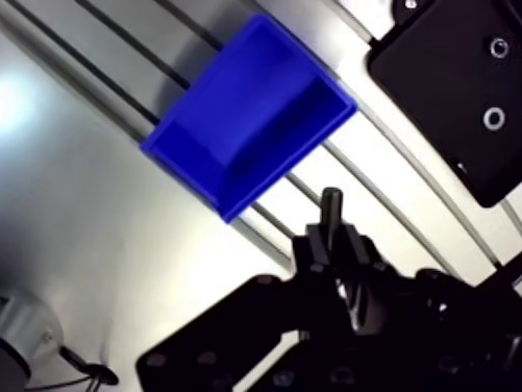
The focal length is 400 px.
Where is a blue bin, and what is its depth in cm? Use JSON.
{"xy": [263, 107], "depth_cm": 36.7}
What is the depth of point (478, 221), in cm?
39.7
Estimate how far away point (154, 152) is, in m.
0.36
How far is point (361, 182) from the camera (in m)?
0.40
